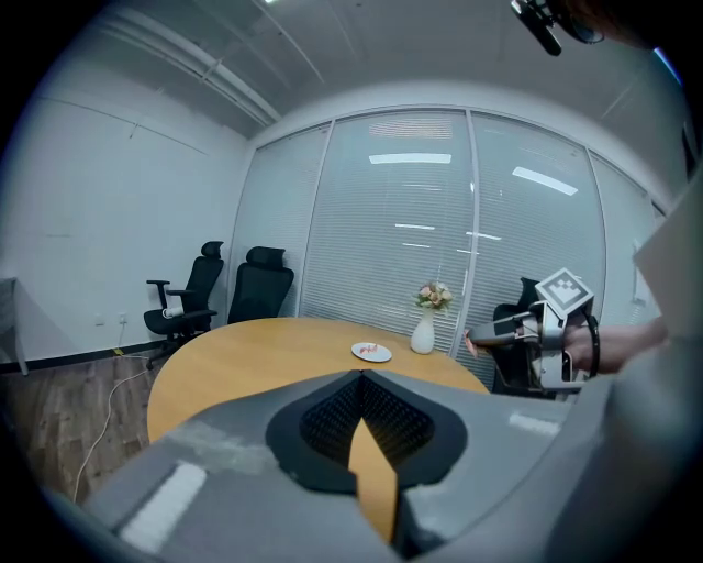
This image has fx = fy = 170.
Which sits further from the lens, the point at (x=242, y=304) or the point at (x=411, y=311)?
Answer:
the point at (x=242, y=304)
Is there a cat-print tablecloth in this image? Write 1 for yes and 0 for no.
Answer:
0
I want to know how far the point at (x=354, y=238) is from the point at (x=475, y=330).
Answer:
roughly 36.5 inches
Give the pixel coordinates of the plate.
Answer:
(x=372, y=353)
